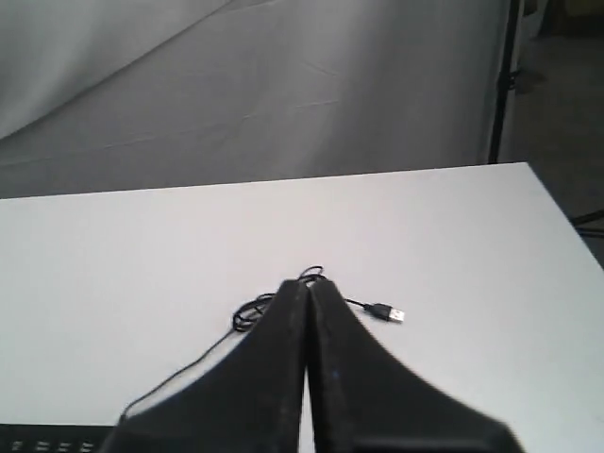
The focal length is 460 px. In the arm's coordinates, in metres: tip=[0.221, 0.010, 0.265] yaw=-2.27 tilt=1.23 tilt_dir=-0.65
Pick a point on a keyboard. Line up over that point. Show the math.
Keyboard: pixel (32, 436)
Spot straight below the gripper: below the picture
Offset right in the picture ≈ -0.249 m
Offset up in the picture ≈ 0.102 m
Picture right, in the arm's axes = (cos(yaw), sin(yaw)) = (cos(-2.27), sin(-2.27)) = (-0.644, -0.765)
Picture up, in the arm's axes = (-sin(yaw), cos(yaw)) = (0.765, -0.644)
Move = offset right * picture right + offset up * picture up = -0.249 * (-0.644, -0.765) + 0.102 * (0.765, -0.644) = (0.238, 0.125) m
Target = tip + move = (0.221, 0.010) + (0.238, 0.125) = (0.459, 0.135) m
Length of the move = sqrt(0.238^2 + 0.125^2) = 0.269 m
Already lined up (within 0.02 m)? 0.269 >= 0.02, so no
